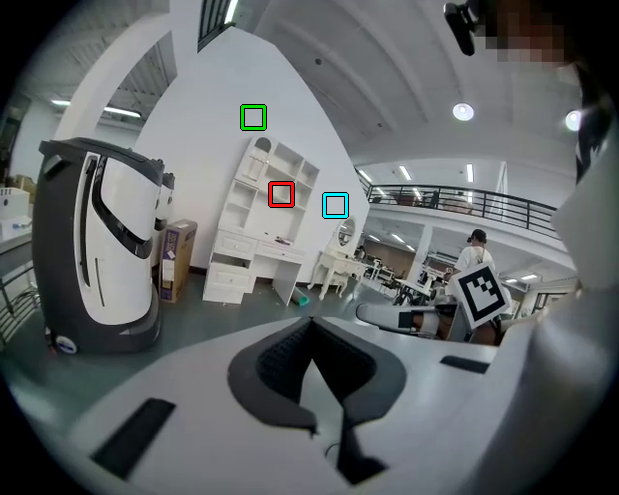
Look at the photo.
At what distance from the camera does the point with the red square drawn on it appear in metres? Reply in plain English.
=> About 1.98m.
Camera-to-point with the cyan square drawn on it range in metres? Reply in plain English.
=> Around 2.53m.
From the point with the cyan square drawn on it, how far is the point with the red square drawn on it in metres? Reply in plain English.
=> 1.01m
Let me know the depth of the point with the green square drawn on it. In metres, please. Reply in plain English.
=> I'd say 1.45m.
